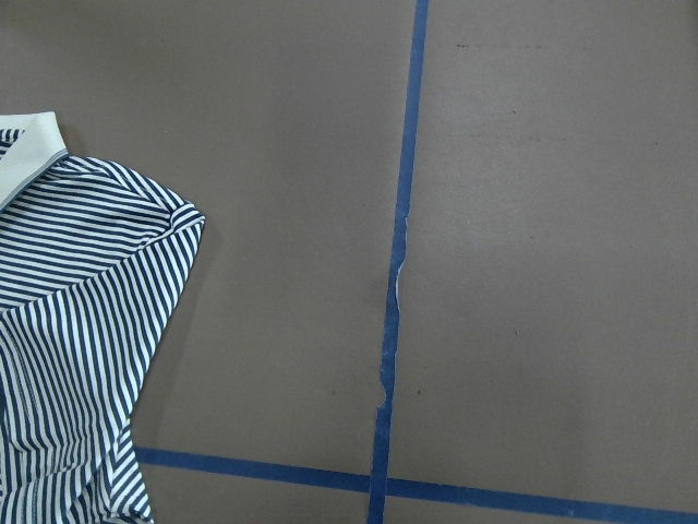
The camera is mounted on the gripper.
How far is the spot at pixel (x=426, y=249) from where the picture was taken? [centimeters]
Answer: Looks like 35 cm.
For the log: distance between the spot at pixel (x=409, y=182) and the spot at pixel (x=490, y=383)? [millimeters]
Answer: ~149 mm
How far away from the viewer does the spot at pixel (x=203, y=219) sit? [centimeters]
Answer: The depth is 37 cm.
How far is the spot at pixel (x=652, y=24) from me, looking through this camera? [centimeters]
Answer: It's roughly 38 cm from the lens.
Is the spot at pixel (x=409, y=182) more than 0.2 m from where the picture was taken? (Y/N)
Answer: Y.
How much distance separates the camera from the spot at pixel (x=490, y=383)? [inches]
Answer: About 13 in from the camera.
